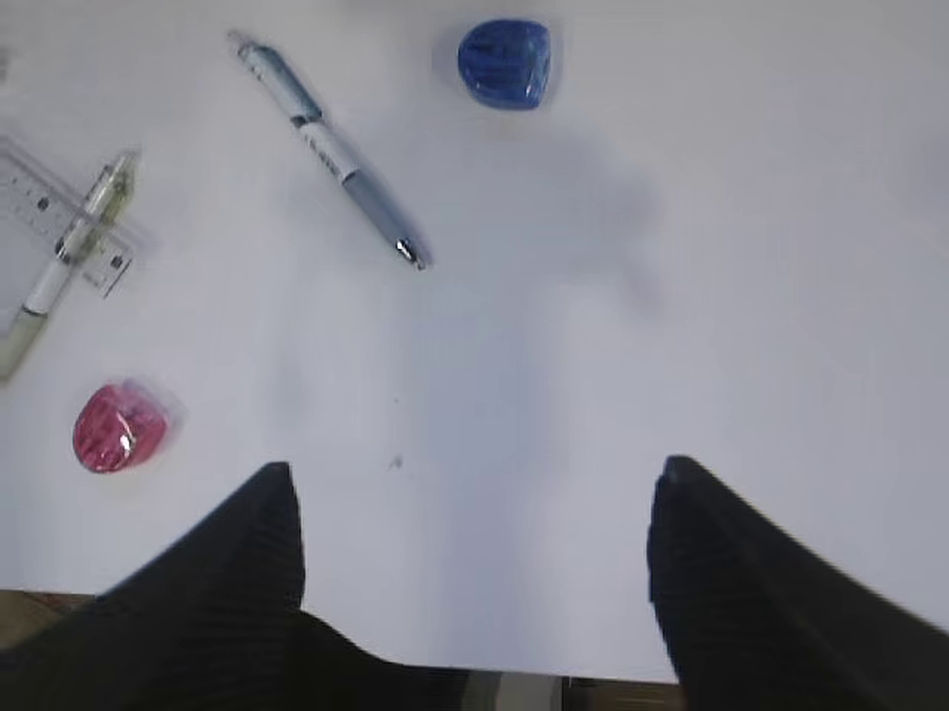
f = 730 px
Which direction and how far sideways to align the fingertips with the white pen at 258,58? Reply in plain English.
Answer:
The TCP must translate sideways to align with the white pen at 258,58, by 9.6 centimetres left.
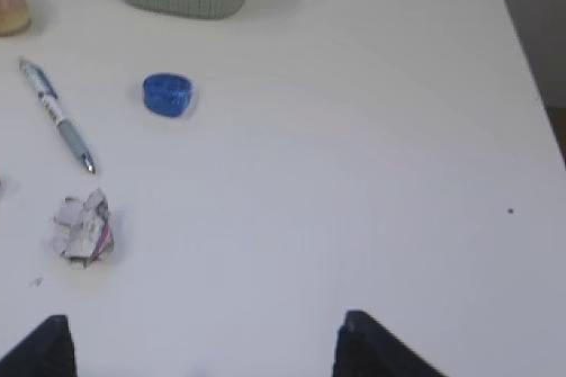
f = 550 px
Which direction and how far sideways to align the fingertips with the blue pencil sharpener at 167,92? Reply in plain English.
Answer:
The TCP must translate sideways to align with the blue pencil sharpener at 167,92, by 2.3 centimetres left.
